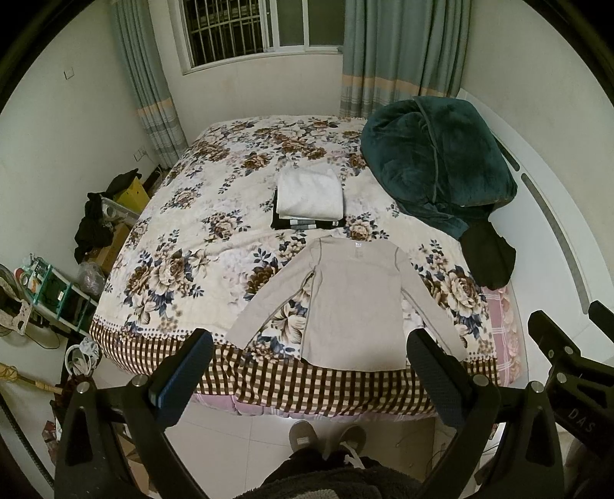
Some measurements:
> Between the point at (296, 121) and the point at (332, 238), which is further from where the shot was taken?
point at (296, 121)
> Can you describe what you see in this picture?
I see a bedroom with a floral-covered bed on which a beige long-sleeved shirt is laid out flat, near a folded stack of clothes and a bunched dark green plush item, with black robot arms in the foreground and someone's feet on the tiled floor.
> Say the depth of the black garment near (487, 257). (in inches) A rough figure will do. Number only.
28
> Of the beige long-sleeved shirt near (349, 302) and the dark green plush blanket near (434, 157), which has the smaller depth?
beige long-sleeved shirt
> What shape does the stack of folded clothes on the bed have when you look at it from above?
The folded stack is roughly rectangular.
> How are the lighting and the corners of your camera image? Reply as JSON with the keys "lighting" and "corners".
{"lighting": "somewhat dim indoor light", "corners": "black at the edges of the wide-angle view"}
